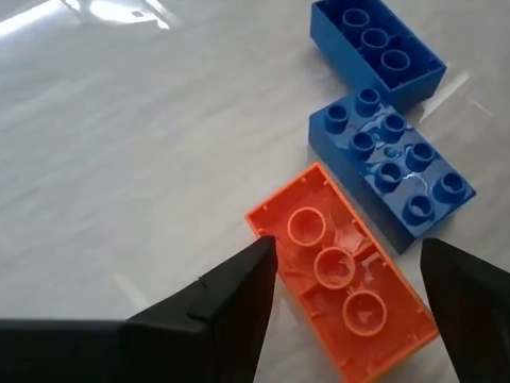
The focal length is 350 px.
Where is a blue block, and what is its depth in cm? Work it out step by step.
Location: (375, 53)
Edge pixels: (343, 78), (400, 21)
Span in pixels = √((400 − 343)² + (78 − 21)²) = 81 px
Physical span ≈ 3.6 cm
Depth = focal length × physical span ÷ span in pixels = 350 × 3.6 ÷ 81 = 15.6 cm
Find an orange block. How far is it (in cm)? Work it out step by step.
Location: (369, 315)
Edge pixels: (278, 192), (399, 362)
Span in pixels = √((399 − 278)² + (362 − 192)²) = 209 px
Physical span ≈ 6.4 cm
Depth = focal length × physical span ÷ span in pixels = 350 × 6.4 ÷ 209 = 10.7 cm
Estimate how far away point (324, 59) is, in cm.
18.3
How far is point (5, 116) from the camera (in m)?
0.159
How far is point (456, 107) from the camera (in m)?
0.173
